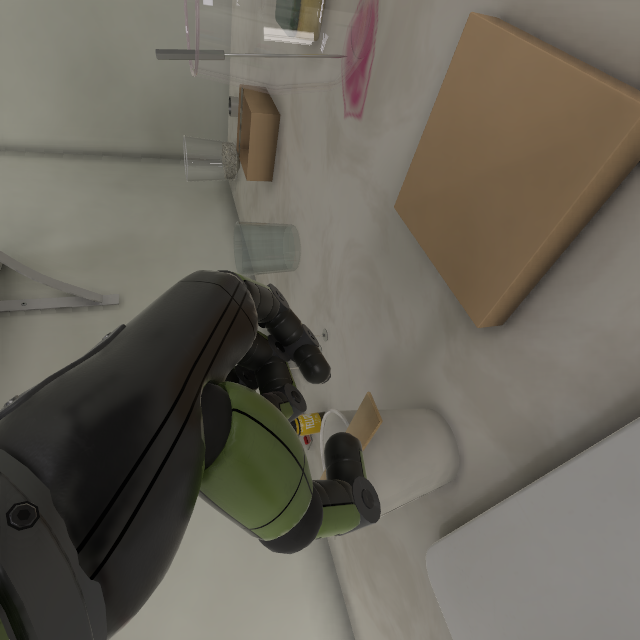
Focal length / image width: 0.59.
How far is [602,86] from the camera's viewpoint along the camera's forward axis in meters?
0.132

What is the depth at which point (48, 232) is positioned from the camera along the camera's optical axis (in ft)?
2.541

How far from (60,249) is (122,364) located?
0.819 metres

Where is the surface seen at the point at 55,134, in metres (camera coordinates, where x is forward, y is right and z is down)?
(0.930, -0.628, -0.440)

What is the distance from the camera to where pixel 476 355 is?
22.2 centimetres

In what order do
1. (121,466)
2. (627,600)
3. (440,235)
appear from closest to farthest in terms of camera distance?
(121,466) < (627,600) < (440,235)

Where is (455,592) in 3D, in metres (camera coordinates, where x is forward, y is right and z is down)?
(0.229, 0.079, 0.159)

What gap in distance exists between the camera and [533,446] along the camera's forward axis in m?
0.190

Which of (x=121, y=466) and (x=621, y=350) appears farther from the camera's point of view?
(x=621, y=350)

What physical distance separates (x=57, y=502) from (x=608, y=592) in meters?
0.182

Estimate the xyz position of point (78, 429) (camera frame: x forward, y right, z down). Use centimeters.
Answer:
(6.9, -4.3, 1.9)

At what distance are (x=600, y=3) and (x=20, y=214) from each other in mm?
965

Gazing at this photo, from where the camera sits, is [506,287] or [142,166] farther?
[142,166]

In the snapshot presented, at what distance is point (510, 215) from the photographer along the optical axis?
17.2 cm

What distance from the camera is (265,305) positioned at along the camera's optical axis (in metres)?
0.164

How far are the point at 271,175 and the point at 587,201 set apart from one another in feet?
1.702

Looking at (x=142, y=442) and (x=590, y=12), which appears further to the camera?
(x=590, y=12)

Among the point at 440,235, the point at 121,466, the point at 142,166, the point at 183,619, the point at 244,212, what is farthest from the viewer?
the point at 142,166

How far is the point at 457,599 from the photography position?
0.747 ft

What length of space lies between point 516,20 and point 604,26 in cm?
4.7

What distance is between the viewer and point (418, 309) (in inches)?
10.66

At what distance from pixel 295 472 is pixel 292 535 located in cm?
2.2

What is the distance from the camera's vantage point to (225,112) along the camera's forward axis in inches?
39.47
